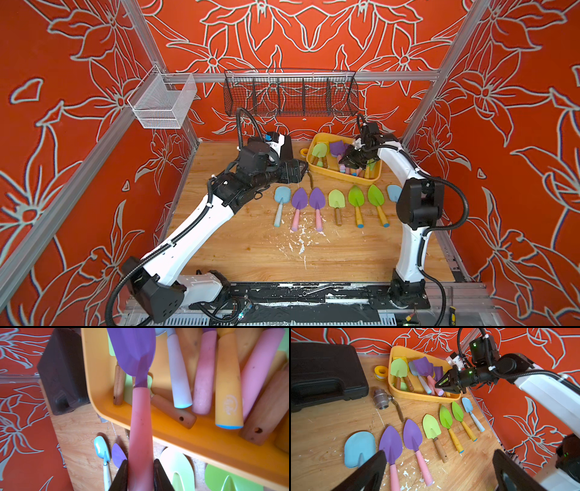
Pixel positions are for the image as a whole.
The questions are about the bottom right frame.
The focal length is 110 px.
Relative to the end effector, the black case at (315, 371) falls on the left.
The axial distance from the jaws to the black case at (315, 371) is 23.8 cm.
